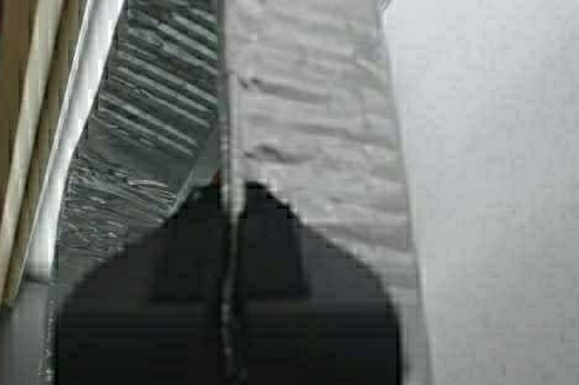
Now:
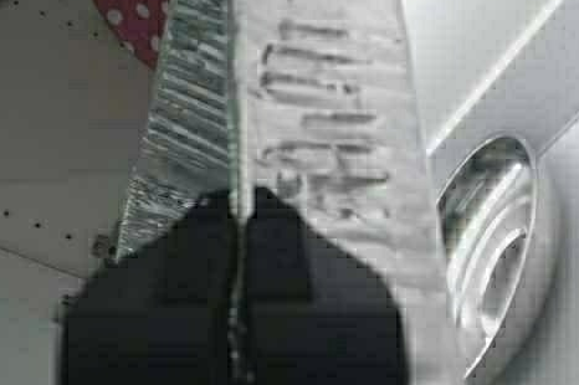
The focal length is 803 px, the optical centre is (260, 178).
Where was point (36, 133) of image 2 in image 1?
out of view
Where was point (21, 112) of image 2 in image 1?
out of view
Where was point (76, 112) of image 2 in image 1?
out of view
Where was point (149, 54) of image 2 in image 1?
out of view
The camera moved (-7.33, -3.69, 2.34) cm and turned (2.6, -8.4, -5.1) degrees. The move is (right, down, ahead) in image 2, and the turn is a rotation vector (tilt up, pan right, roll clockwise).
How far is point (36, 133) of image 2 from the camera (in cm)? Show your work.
Same point in image 1: out of view, so can't triangulate
Estimated depth ≈ 83.5 cm
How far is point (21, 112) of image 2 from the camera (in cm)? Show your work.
Same point in image 1: out of view, so can't triangulate
Estimated depth ≈ 84.0 cm
